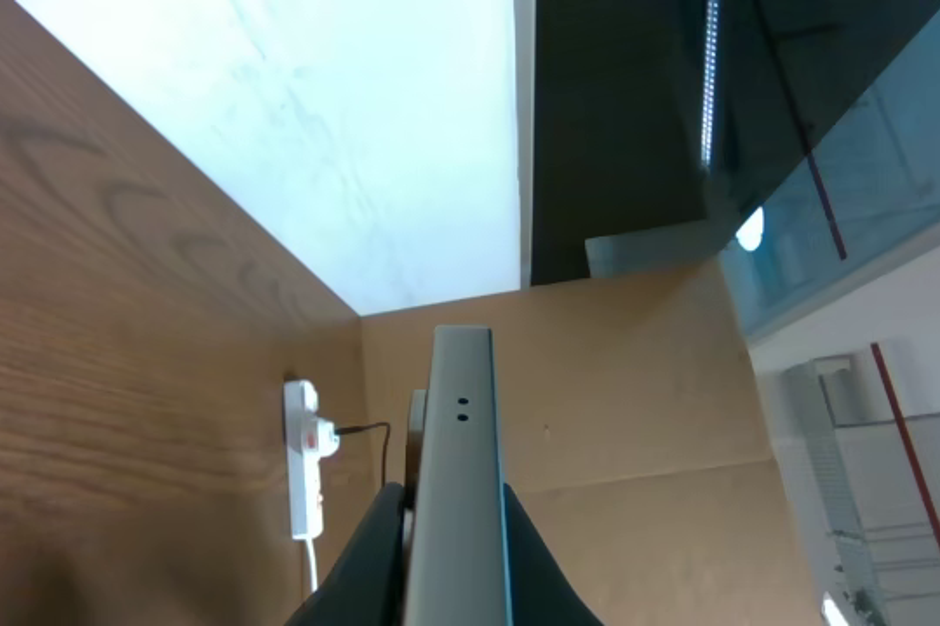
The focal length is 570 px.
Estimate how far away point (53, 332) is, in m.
0.39
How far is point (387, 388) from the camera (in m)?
1.20
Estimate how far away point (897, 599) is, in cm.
260.2
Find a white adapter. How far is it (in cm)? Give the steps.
Pixel: (312, 437)
Edge pixels: (308, 382), (318, 536)
Size in the image = sqrt((318 - 308)^2 + (536 - 382)^2) = 154 px
True size ≈ 20.6 cm
Distance = focal length * true size / size in the image = 570 * 20.6 / 154 = 76.2 cm
